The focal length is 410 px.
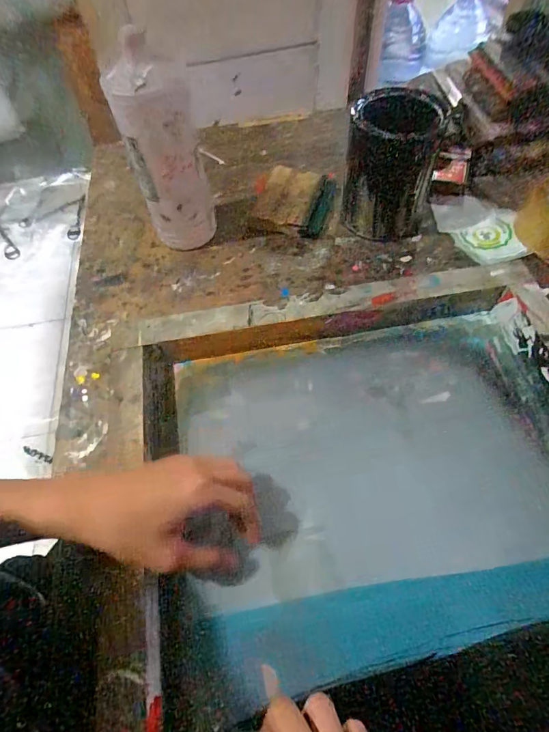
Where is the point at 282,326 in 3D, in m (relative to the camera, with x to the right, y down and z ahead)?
(0.009, -0.043, 0.451)

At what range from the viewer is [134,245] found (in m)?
0.573

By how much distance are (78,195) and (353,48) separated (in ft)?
3.736

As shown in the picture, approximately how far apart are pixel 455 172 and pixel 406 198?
0.485ft

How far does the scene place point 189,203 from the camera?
19.96 inches

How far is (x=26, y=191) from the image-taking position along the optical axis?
1551mm

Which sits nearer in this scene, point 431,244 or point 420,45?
point 431,244

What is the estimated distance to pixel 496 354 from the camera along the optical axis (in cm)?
45.4

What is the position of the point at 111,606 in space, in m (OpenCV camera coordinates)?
(-0.122, 0.180, 0.311)

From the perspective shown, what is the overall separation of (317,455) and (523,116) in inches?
22.31

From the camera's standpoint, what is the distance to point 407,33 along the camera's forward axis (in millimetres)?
1401

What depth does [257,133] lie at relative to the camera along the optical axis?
69.3 centimetres

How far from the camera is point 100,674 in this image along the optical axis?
29.0cm

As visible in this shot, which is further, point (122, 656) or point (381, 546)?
point (381, 546)

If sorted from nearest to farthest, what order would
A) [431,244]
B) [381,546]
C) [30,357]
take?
[381,546]
[431,244]
[30,357]

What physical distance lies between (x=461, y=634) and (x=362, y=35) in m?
1.702

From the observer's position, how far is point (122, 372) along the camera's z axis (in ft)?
1.362

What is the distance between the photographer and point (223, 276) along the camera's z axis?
1.764ft

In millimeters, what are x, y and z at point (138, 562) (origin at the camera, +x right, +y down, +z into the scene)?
(-99, 142, 301)

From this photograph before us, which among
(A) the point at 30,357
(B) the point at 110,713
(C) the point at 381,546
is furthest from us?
(A) the point at 30,357

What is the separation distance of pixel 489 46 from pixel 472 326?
17.60 inches

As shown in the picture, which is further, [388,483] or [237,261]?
[237,261]

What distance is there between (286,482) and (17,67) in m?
1.405
